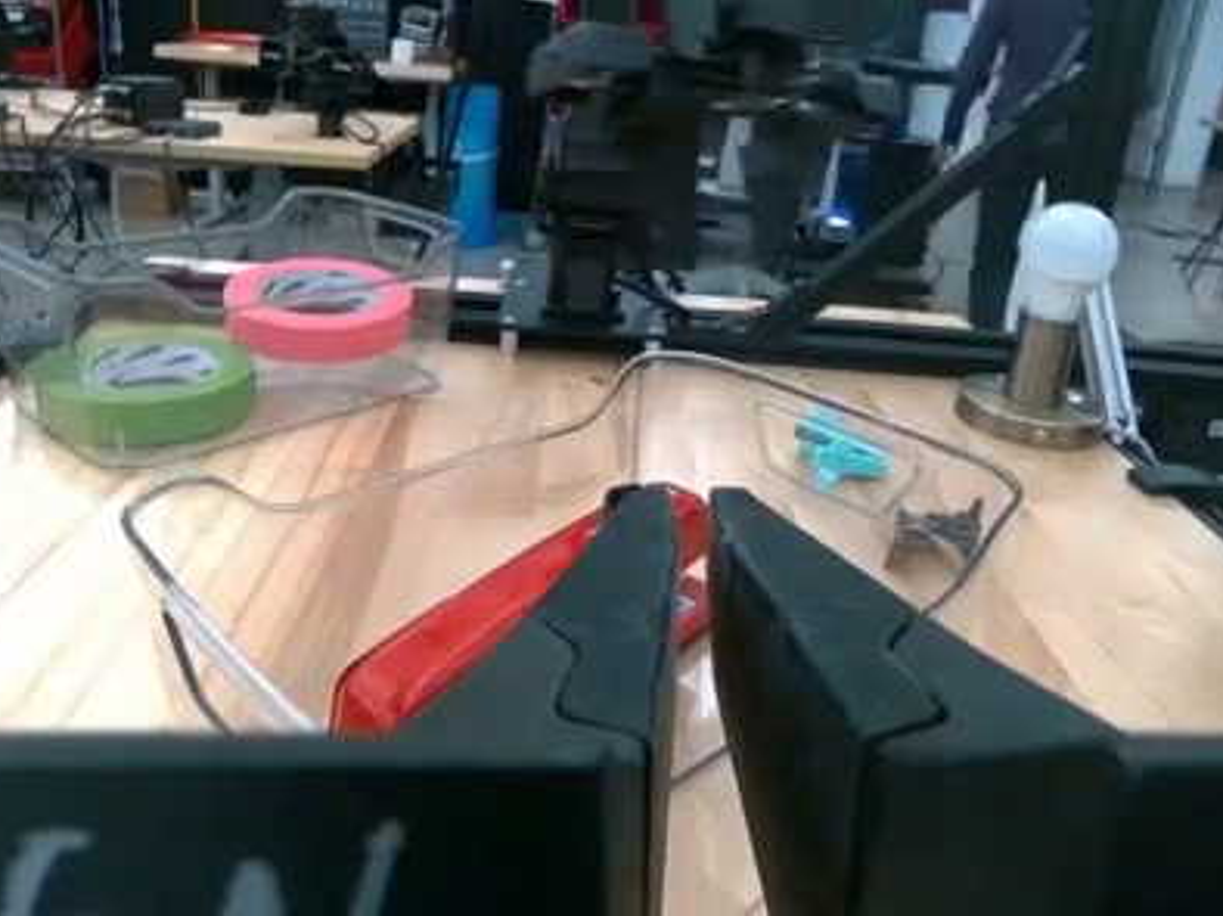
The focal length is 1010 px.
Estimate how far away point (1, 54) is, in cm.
240.6
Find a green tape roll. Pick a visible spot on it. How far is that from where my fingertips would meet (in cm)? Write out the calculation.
Where the fingertips would meet: pixel (697, 542), depth ~ 11.0 cm
Green tape roll: pixel (150, 386), depth ~ 55.5 cm
Forward = object depth - fingertip depth = 55.5 - 11.0 = 44.5 cm
Right of the fingertips ~ -26.2 cm
Down from the fingertips ~ -0.8 cm
Total distance = sqrt(forward**2 + right**2 + down**2) = sqrt(44.5**2 + (-26.2)**2 + (-0.8)**2) = 51.6 cm
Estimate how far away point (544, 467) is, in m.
0.571
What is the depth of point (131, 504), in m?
0.490
